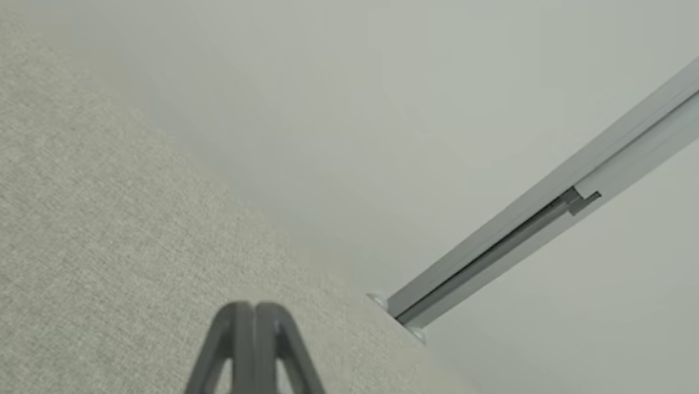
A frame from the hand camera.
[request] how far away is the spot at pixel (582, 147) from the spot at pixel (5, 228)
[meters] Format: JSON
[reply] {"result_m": 0.599}
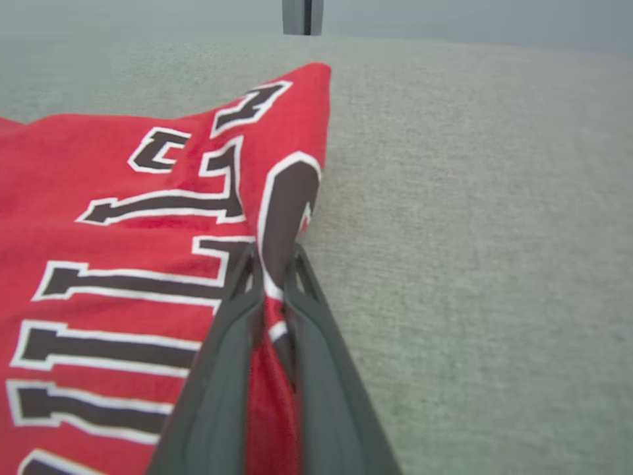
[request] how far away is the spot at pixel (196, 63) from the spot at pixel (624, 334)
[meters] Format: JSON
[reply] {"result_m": 0.263}
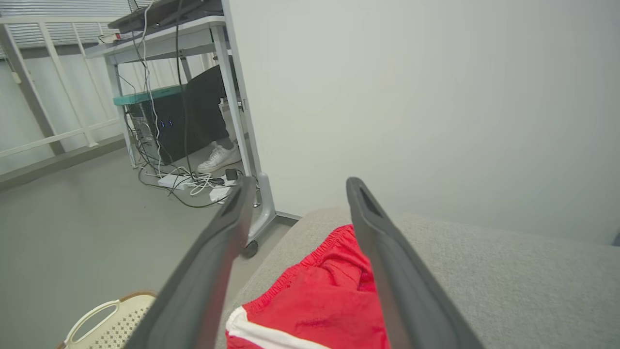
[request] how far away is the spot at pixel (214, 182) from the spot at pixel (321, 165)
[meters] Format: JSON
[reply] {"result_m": 0.811}
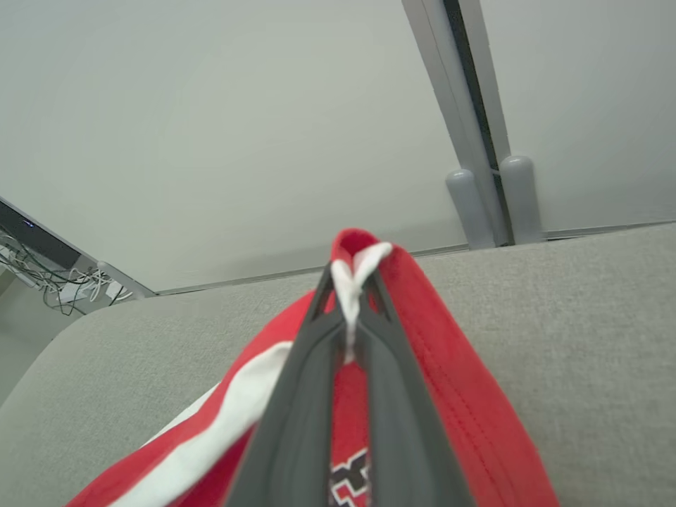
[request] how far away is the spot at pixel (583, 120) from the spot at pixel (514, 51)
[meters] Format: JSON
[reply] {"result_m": 0.120}
